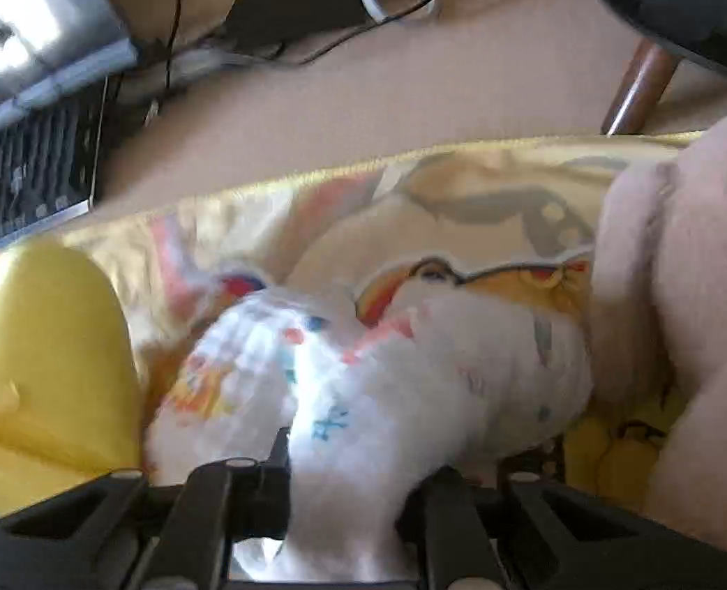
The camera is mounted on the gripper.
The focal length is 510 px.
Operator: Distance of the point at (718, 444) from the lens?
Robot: approximately 8.0 centimeters
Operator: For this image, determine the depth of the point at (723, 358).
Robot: approximately 9.6 centimeters
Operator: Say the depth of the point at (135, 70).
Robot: approximately 41.7 centimeters
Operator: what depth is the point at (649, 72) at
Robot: approximately 21.5 centimeters
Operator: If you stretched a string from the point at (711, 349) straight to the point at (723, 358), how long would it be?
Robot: approximately 0.7 centimeters
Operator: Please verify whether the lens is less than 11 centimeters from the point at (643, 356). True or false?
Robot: false
